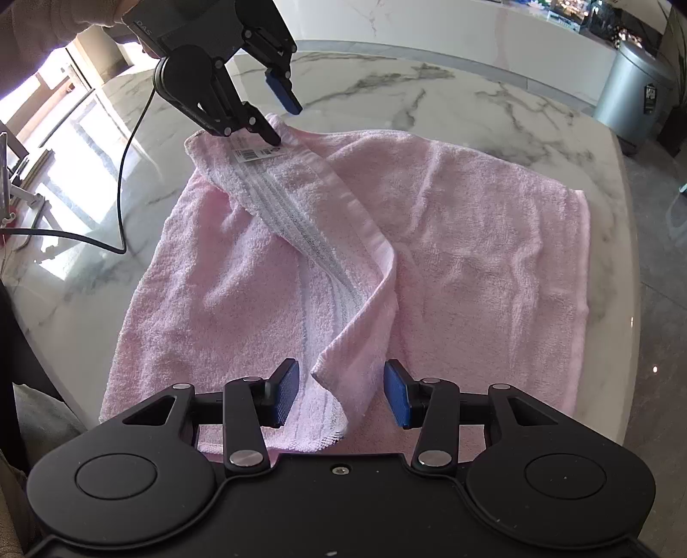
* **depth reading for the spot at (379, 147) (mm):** 276
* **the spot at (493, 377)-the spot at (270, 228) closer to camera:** spot at (493, 377)
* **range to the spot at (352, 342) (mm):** 141
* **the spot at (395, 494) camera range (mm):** 45
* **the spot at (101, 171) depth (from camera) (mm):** 341
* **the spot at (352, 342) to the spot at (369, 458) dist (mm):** 87
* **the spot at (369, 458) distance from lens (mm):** 54
